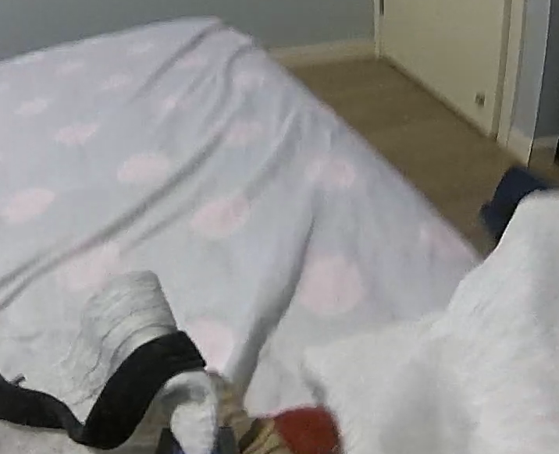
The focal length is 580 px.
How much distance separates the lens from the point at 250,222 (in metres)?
0.600

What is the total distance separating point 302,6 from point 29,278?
5.464 feet

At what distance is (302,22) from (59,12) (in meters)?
0.822

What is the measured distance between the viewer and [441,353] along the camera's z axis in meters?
0.218

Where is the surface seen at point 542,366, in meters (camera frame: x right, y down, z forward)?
(0.101, 0.049, 0.201)

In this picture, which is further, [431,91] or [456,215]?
[431,91]

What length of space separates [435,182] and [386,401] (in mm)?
1319

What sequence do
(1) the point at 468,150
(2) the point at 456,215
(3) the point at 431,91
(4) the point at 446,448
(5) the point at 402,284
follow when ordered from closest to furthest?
(4) the point at 446,448 → (5) the point at 402,284 → (2) the point at 456,215 → (1) the point at 468,150 → (3) the point at 431,91

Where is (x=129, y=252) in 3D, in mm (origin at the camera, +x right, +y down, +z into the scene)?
(-149, 24, 565)

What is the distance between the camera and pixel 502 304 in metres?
0.230

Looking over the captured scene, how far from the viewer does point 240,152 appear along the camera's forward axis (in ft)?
2.354

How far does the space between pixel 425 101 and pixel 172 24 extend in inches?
37.51

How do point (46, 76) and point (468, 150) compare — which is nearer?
point (46, 76)

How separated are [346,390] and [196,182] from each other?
1.567 feet

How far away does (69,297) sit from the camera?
51.4 cm

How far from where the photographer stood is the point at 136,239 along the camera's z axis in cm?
58.1

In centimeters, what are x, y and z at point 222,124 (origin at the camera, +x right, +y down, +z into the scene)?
(-7.5, -13.9, 77.8)

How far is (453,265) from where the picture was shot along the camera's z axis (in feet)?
1.807

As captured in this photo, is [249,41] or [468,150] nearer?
[249,41]

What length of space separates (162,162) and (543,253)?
0.523 metres

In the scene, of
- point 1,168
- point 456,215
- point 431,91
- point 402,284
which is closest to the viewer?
point 402,284

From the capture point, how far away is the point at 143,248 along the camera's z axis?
571mm

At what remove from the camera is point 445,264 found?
55.1 cm
